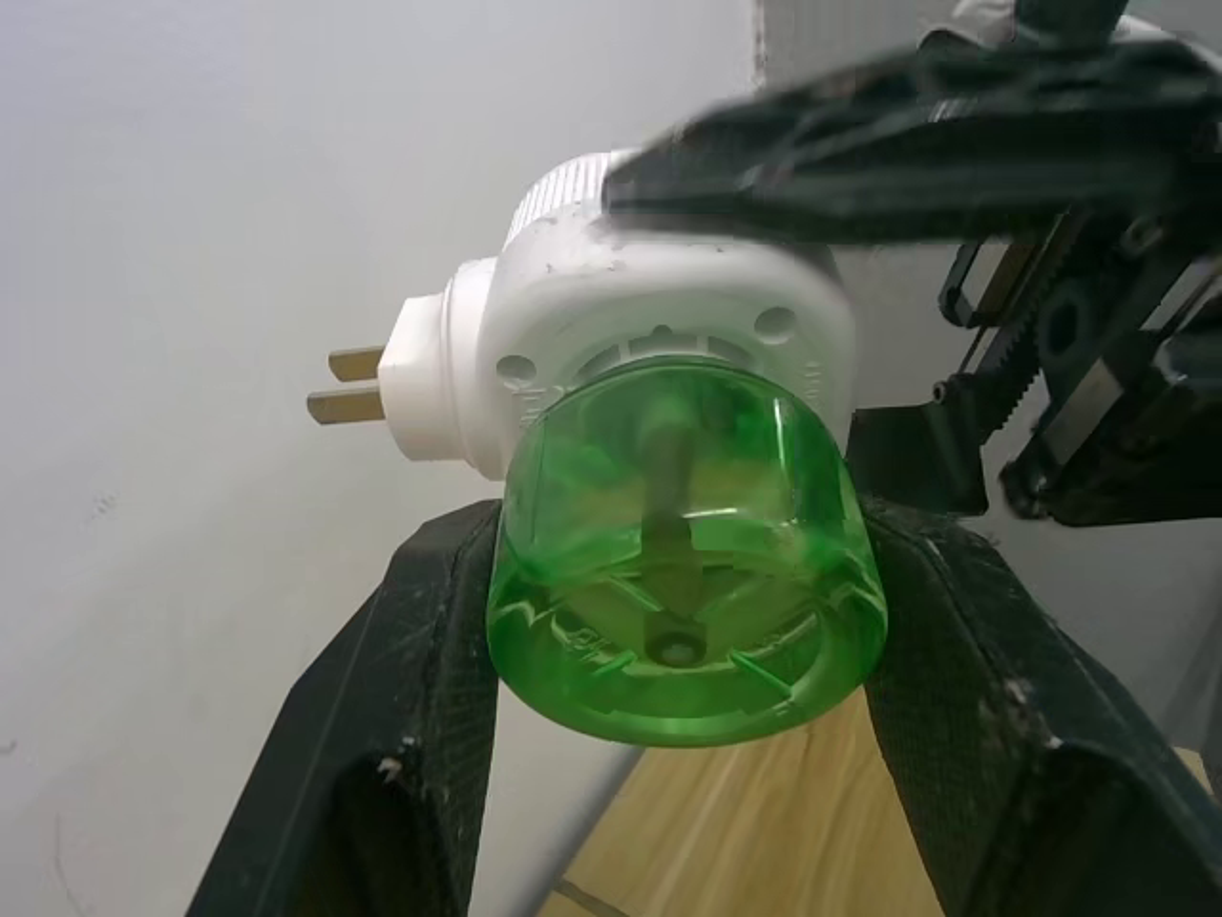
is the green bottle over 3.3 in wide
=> No
